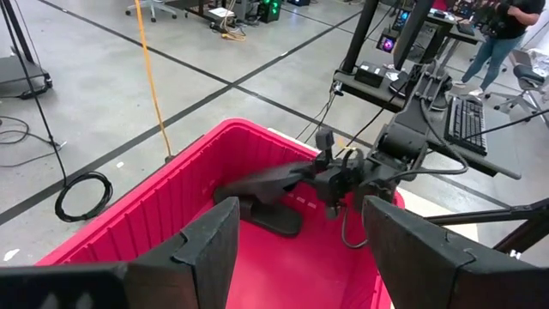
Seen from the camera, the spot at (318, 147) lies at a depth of 53 cm.
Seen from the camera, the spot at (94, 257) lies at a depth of 42 cm.
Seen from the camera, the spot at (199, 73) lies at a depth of 308 cm.
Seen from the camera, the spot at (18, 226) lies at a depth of 147 cm.
